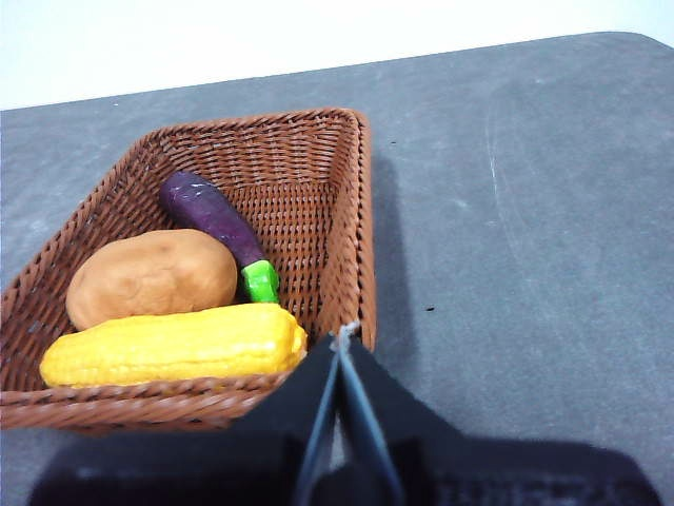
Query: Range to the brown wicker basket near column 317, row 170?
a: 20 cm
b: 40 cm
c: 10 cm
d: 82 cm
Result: b: 40 cm
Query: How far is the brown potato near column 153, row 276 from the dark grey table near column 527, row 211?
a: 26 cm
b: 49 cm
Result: a: 26 cm
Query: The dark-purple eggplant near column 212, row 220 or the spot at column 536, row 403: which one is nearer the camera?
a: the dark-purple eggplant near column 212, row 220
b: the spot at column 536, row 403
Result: b: the spot at column 536, row 403
